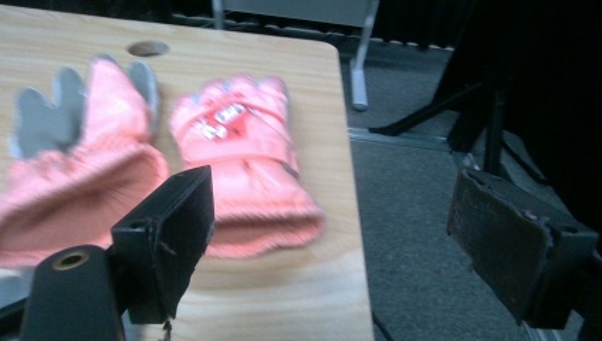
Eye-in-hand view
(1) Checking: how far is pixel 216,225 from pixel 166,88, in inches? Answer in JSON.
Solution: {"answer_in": 8.4}
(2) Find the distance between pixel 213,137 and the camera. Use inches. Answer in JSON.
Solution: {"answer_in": 9.0}
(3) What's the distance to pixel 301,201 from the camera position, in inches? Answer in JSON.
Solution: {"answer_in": 7.0}
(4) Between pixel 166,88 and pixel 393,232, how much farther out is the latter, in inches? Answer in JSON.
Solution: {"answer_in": 24.4}
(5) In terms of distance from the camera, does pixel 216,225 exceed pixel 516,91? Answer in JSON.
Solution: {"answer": false}
